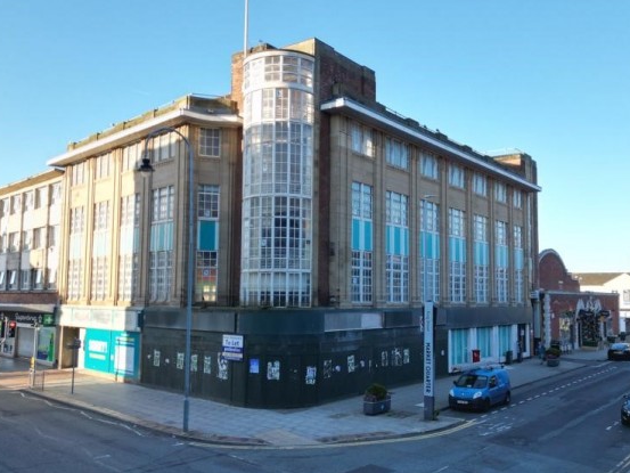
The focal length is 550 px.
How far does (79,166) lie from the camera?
39.0 m

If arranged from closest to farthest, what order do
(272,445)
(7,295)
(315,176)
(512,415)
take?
(272,445)
(512,415)
(315,176)
(7,295)

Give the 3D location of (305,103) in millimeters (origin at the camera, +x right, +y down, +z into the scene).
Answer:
(-444, -6715, 27967)

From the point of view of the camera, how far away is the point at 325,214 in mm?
28538

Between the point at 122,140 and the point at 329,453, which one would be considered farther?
the point at 122,140

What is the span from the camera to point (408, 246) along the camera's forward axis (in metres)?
34.0

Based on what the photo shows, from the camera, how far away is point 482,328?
40244 millimetres

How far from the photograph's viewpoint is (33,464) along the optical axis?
1506 cm

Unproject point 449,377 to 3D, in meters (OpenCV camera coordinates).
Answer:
(8.39, 8.80, 34.04)

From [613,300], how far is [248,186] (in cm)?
5163

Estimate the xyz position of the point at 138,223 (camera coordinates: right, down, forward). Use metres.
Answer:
(-10.29, -0.73, 32.60)

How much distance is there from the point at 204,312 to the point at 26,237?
26925 millimetres

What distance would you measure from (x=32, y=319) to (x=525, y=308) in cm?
3842

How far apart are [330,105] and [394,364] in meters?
14.1

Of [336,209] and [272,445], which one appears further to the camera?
[336,209]

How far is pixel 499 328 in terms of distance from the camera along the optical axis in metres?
42.4

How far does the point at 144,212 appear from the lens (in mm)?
32077

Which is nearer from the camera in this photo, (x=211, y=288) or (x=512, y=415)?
(x=512, y=415)

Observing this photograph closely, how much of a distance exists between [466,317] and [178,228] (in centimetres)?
2014

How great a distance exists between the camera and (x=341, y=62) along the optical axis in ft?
99.3

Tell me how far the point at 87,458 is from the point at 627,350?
4399 centimetres

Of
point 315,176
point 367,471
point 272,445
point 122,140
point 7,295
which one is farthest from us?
point 7,295

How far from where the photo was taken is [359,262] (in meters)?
30.2
